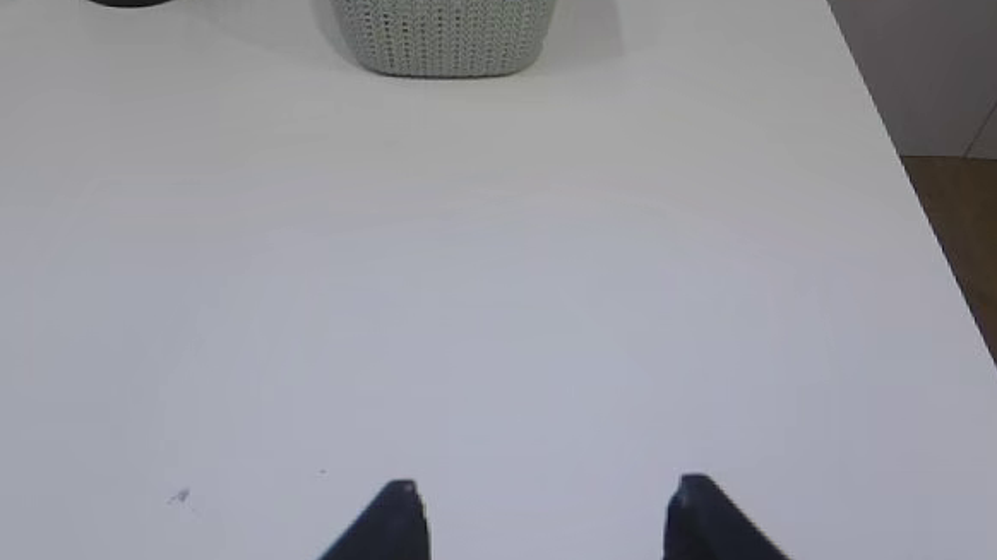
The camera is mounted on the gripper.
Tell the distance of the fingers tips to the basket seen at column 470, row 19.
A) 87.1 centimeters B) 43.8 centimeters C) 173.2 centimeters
B
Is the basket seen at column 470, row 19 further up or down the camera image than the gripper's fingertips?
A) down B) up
B
